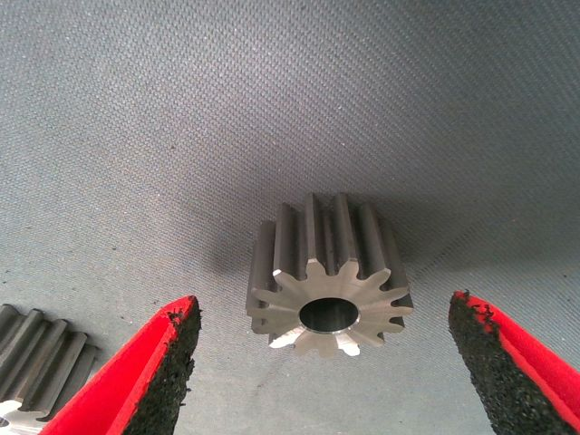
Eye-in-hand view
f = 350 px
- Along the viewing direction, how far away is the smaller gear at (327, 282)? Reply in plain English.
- Measured from the camera, the smaller gear at (327, 282) is 7.9 centimeters away.
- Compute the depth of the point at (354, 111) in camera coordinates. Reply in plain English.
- The photo places the point at (354, 111) at a depth of 7.9 centimeters.
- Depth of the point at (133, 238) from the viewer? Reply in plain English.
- The point at (133, 238) lies at roughly 10.4 centimeters from the camera.
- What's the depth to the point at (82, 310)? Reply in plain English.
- In camera coordinates, the point at (82, 310) has a depth of 12.5 centimeters.
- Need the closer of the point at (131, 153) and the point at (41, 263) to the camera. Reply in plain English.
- Between the point at (131, 153) and the point at (41, 263), the one more in the foreground is the point at (131, 153).
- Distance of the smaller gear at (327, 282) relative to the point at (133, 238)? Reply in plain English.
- The real-world distance between the point at (133, 238) and the smaller gear at (327, 282) is approximately 6.1 centimeters.
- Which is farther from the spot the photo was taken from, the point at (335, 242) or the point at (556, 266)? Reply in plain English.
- Seen from the camera, of the point at (335, 242) and the point at (556, 266) the further one is the point at (556, 266).
